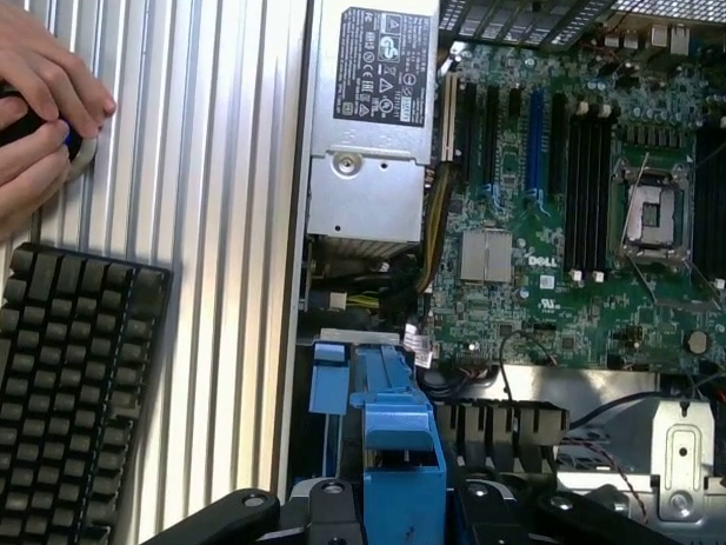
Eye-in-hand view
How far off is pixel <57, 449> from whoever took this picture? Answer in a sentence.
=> Relative to the camera, pixel <57, 449> sits at a depth of 35.0 cm.
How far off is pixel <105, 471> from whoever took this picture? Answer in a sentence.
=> Relative to the camera, pixel <105, 471> sits at a depth of 35.6 cm.
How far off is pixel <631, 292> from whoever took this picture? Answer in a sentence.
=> Relative to the camera, pixel <631, 292> sits at a depth of 41.5 cm.
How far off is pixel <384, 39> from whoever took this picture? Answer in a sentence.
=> Relative to the camera, pixel <384, 39> sits at a depth of 25.4 cm.
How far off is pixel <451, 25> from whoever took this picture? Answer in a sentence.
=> Relative to the camera, pixel <451, 25> sits at a depth of 39.3 cm.
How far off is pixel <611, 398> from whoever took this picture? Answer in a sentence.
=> Relative to the camera, pixel <611, 398> sits at a depth of 42.3 cm.
